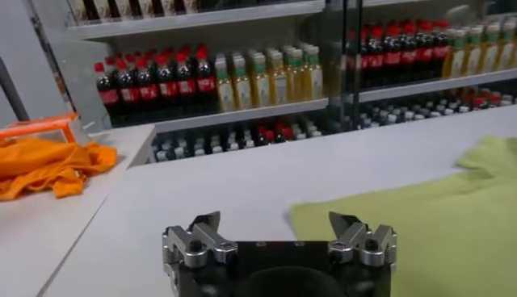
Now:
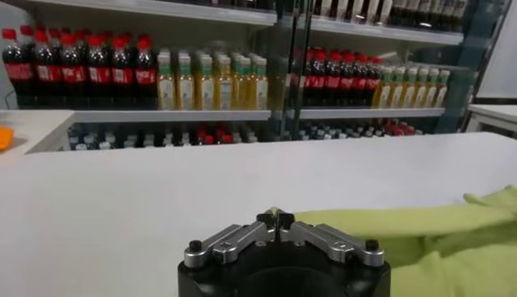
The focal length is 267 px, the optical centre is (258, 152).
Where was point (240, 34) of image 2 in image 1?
[288, 25]
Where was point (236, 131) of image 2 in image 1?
[295, 122]
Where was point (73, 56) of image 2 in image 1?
[147, 76]
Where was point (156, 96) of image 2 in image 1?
[217, 100]
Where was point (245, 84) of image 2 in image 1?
[299, 75]
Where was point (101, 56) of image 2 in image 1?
[168, 72]
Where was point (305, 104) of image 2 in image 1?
[364, 86]
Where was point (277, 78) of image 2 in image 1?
[331, 64]
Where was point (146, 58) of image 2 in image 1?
[205, 67]
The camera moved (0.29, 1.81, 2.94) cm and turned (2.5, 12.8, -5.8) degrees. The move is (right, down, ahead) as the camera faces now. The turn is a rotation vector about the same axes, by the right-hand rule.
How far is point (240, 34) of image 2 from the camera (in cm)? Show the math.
Match in image 1: (288, 25)
Lens distortion: small
Without the rotation = (288, 25) rotated by (-2.5, -12.8, 5.8) degrees = (240, 40)
Shift in y = 40 - 34 = 6 px, too small to triangulate
Depth by eye ≈ 124.4 cm
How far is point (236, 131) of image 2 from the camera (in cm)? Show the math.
Match in image 1: (295, 122)
Lens distortion: small
Without the rotation = (295, 122) rotated by (-2.5, -12.8, 5.8) degrees = (237, 135)
Shift in y = 135 - 131 = 4 px, too small to triangulate
Depth by eye ≈ 126.8 cm
